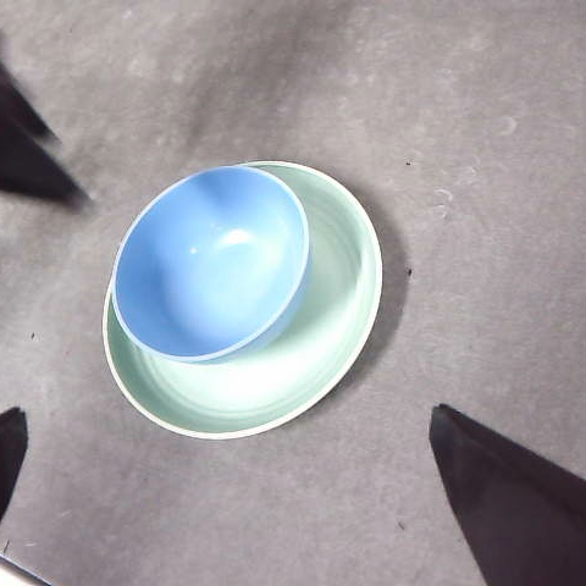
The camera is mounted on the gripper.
How far off are the gripper fingertips from the bowl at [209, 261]?
29.0 cm
How far off are the gripper fingertips from the plate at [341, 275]?
25.7 cm
